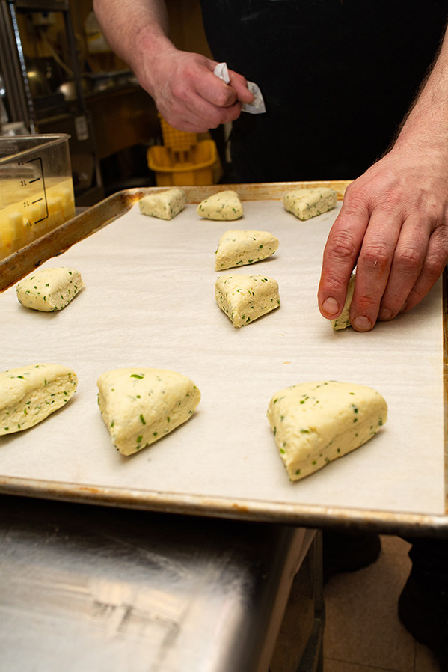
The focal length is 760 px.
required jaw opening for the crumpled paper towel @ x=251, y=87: 3 cm
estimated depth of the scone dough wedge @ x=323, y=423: 49 cm
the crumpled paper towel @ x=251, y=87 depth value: 83 cm
